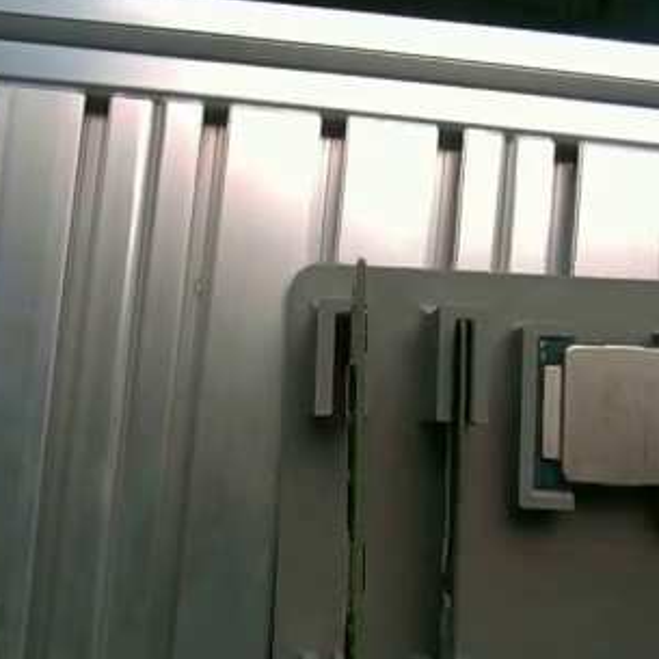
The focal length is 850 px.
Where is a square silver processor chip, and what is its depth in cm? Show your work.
Position in the image: (625, 392)
Opposite edges: (623, 346), (623, 485)
Span in the image = 485 − 346 = 139 px
Physical span ≈ 4.2 cm
Depth = focal length × physical span / span in the image = 850 × 4.2 / 139 = 25.7 cm
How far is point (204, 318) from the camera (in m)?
0.28
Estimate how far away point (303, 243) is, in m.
0.28
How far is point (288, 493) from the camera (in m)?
0.27
